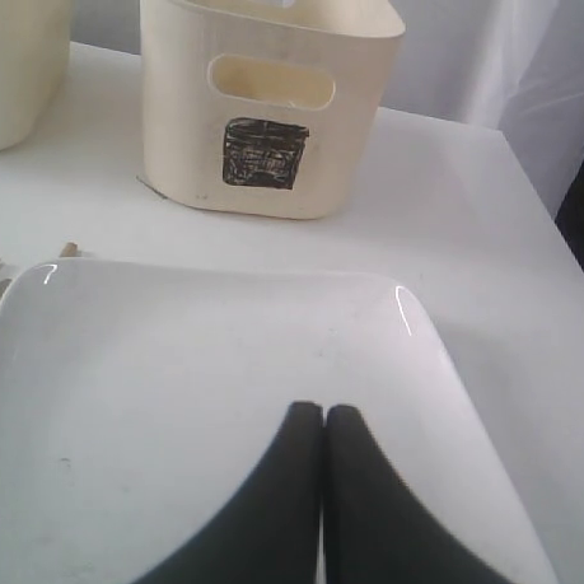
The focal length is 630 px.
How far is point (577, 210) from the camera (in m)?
1.065
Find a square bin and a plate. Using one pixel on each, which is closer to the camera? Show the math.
Square bin: at (270, 116), depth ≈ 42.0 cm
Plate: at (174, 381), depth ≈ 33.8 cm
Compare the depths: 33.8 < 42.0
Answer: plate
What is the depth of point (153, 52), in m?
0.393
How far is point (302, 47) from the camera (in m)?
0.384
